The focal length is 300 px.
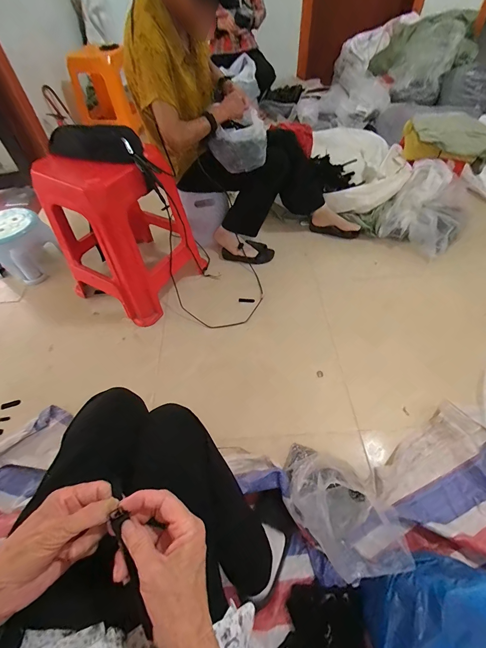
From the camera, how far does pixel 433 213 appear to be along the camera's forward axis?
1200mm

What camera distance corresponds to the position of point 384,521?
2.267 feet

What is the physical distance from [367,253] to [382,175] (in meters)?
0.370

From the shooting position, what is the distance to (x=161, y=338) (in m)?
1.044

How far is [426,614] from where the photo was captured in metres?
0.519

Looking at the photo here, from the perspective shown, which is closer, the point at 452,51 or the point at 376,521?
the point at 376,521

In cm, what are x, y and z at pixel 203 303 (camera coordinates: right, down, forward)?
(-14.5, -7.4, 110.6)

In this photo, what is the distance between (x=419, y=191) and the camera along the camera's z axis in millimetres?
1259

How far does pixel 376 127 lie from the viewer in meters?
1.907

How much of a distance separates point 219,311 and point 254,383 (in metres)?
0.294

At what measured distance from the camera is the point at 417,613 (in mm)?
521

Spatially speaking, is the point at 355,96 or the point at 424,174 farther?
the point at 355,96

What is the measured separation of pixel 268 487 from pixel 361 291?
826 mm

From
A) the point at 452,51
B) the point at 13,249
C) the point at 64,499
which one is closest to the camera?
the point at 64,499

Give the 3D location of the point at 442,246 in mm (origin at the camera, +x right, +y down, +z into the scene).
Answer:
(792, -307, 1212)

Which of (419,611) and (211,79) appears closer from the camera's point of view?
(419,611)

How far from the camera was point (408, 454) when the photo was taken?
2.635 feet

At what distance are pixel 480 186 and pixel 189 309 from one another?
1.520 metres

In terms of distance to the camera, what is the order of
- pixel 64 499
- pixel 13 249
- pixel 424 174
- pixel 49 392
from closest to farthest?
pixel 64 499 → pixel 49 392 → pixel 13 249 → pixel 424 174

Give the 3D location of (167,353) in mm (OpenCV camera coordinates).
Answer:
(-250, 100, 1015)

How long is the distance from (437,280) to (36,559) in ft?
4.345

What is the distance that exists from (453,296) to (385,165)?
2.157ft

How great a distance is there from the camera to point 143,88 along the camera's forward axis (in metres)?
0.919
